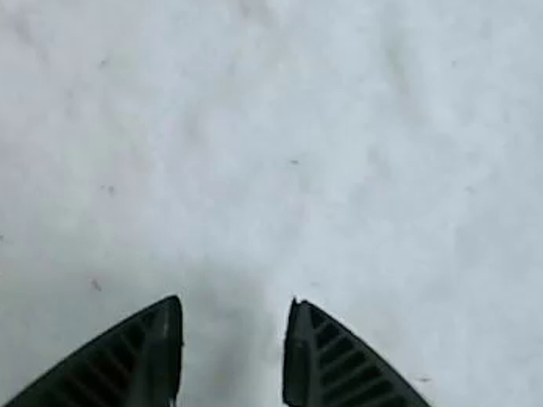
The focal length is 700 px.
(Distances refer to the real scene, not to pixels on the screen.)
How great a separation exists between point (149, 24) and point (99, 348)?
107mm

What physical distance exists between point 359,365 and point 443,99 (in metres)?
0.113

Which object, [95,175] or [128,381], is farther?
[95,175]

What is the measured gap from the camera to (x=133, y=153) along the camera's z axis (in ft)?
0.622

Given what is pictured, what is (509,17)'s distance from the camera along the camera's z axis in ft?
0.701

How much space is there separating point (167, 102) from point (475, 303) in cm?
10.2

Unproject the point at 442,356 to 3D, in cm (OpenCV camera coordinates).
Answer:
(4.7, 4.2, 19.5)

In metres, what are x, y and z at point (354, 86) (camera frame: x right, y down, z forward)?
(0.023, -0.033, 0.203)

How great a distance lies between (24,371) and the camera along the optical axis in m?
0.177

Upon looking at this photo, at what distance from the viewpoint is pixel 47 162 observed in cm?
18.6

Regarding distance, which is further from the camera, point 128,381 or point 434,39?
point 434,39

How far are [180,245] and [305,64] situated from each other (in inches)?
2.43

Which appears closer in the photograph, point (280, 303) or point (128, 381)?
point (128, 381)

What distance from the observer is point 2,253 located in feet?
0.593

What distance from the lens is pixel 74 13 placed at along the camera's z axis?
19.3 cm

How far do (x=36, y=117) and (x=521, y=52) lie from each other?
5.48 inches

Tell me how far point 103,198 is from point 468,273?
4.06 inches

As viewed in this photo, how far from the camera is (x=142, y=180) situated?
0.189m

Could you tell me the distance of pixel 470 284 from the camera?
0.655 ft

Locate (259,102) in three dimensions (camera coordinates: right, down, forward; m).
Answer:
(-0.003, -0.028, 0.197)

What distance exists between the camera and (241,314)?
188 mm
